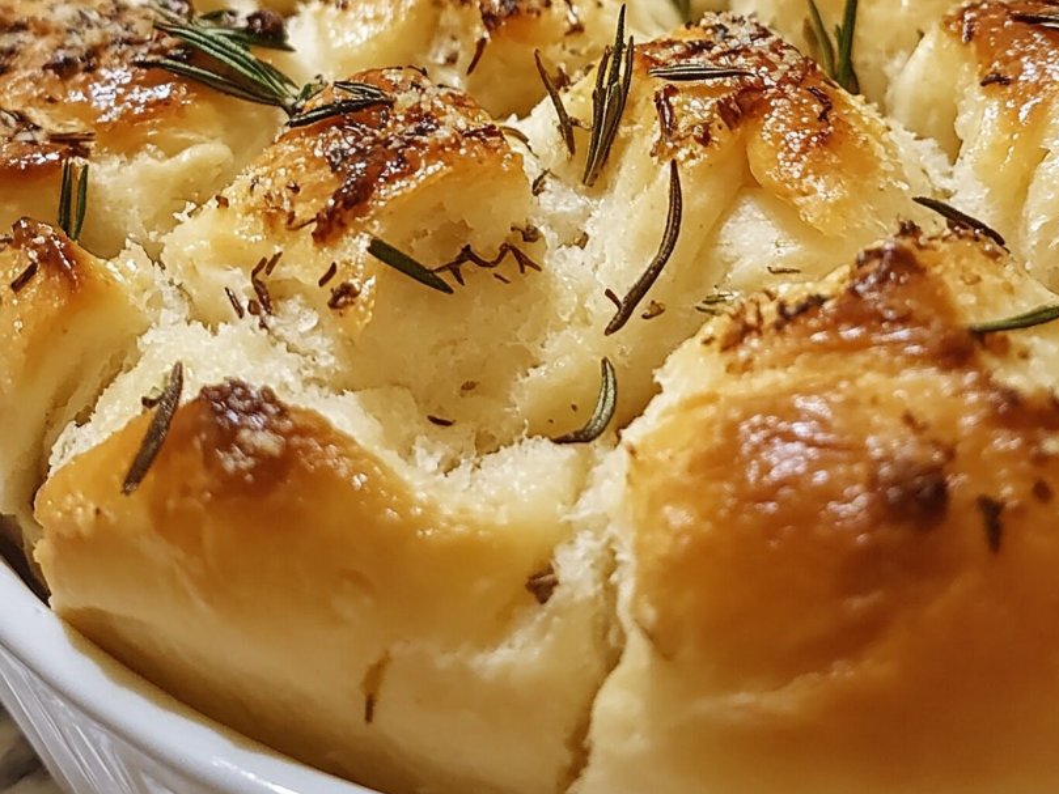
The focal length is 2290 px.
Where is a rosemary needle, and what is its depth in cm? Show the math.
Location: (609, 101)
Edge pixels: (591, 185), (623, 5)
Apparent size = sqrt((623 - 591)^2 + (185 - 5)^2) = 183 px
Actual size ≈ 2.2 cm
Distance from the camera = focal length * actual size / apparent size = 2290 * 2.2 / 183 = 27.5 cm
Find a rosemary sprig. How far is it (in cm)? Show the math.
Location: (250, 68)
Edge pixels: (157, 26), (382, 103)
Apparent size = sqrt((382 - 157)^2 + (103 - 26)^2) = 238 px
Actual size ≈ 3.0 cm
Distance from the camera = focal length * actual size / apparent size = 2290 * 3.0 / 238 = 28.9 cm
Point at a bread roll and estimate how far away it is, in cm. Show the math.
Location: (338, 580)
Edge pixels: (76, 444), (584, 705)
Apparent size = sqrt((584 - 76)^2 + (705 - 444)^2) = 571 px
Actual size ≈ 6.0 cm
Distance from the camera = focal length * actual size / apparent size = 2290 * 6.0 / 571 = 24.1 cm
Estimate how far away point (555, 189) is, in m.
0.27
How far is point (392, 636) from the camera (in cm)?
23.8
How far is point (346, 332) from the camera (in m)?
0.25
